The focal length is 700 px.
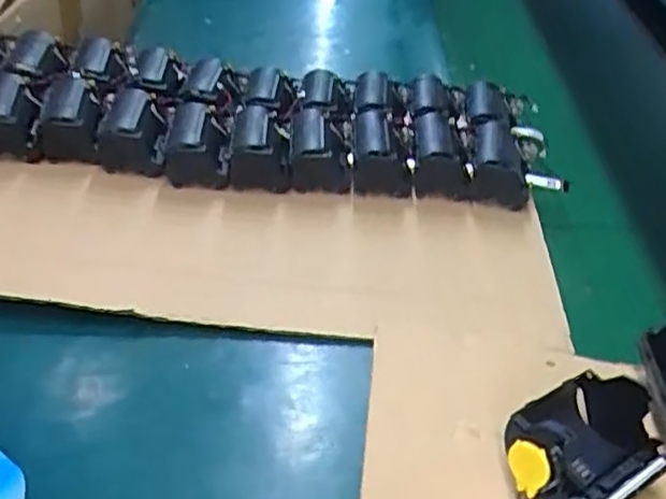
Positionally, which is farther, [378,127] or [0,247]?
[0,247]

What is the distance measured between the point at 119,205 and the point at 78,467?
0.221 meters

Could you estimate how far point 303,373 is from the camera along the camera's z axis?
427 millimetres

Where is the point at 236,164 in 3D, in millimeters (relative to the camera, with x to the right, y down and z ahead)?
(-72, -64, 528)

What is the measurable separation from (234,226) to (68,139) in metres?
0.144

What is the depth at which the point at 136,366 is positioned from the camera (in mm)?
433

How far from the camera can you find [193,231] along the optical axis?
0.553 metres

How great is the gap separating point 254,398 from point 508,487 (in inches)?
6.20

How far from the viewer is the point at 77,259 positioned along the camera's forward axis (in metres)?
0.624

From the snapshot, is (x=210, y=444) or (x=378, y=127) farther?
(x=378, y=127)

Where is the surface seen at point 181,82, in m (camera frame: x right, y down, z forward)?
(-0.118, -0.130, 0.546)

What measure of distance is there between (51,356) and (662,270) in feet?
1.417

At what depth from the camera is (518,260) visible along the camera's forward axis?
0.492 metres

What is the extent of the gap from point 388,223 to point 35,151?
286mm

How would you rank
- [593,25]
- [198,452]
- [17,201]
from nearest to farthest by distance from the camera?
[198,452]
[17,201]
[593,25]

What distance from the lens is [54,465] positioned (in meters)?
0.380

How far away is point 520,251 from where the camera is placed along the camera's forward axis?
0.501 m

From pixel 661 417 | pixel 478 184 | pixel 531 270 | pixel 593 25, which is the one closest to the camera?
pixel 661 417

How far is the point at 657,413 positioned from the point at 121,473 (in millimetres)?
271

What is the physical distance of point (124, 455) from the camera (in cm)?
38.3

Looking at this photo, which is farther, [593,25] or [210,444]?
[593,25]

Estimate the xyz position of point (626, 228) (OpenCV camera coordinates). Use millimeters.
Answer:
(223, -16, 531)

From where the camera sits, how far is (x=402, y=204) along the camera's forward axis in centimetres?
53.0
